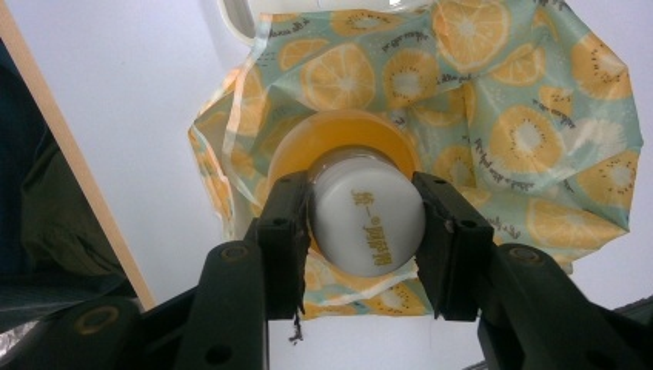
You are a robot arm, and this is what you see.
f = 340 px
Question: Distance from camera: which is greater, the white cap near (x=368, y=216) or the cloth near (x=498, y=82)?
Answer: The cloth.

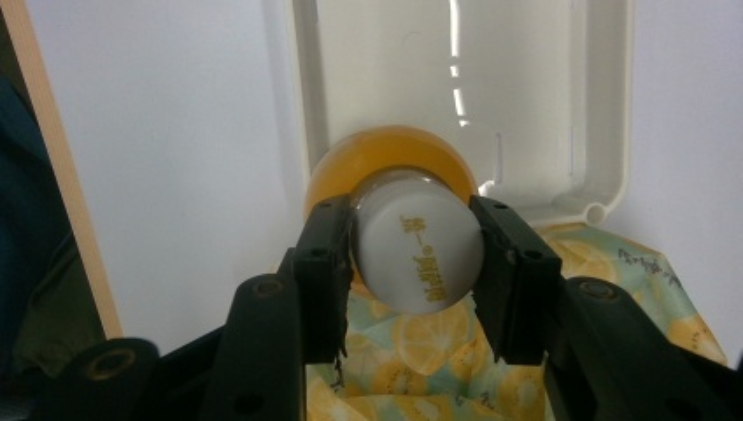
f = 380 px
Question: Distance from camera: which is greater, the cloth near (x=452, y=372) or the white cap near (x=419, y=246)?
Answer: The cloth.

